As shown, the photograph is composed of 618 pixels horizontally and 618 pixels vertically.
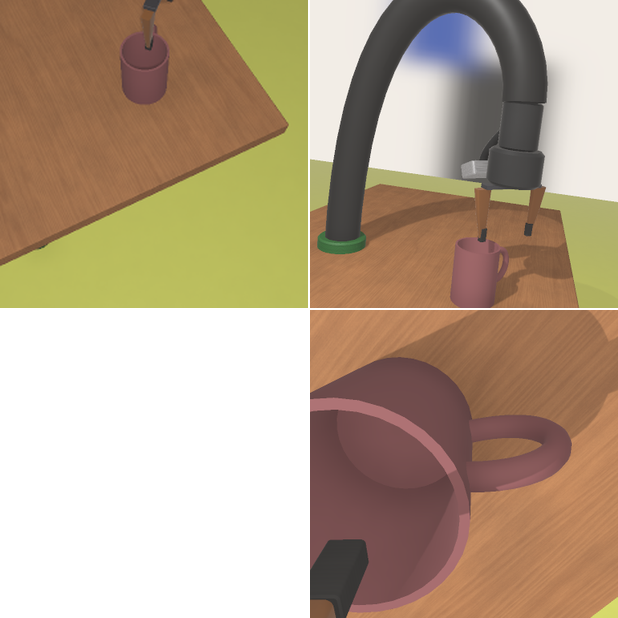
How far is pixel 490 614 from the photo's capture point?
22.9 cm

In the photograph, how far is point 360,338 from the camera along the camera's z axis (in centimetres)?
17.0

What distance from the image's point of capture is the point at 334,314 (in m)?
0.17

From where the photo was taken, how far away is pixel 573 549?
0.21 m

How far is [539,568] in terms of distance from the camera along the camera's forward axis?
21.5 cm

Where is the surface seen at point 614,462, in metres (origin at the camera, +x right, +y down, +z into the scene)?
(0.077, -0.001, 0.189)

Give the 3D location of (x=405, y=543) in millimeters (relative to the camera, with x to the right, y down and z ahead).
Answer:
(-22, 31, 147)

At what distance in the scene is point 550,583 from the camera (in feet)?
0.72

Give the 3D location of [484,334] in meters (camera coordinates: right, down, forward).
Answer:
(0.009, -0.058, 0.167)

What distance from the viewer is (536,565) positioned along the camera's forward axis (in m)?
0.21

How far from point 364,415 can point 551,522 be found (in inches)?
4.44

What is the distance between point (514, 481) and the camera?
112 millimetres

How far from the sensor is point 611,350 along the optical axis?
0.550ft
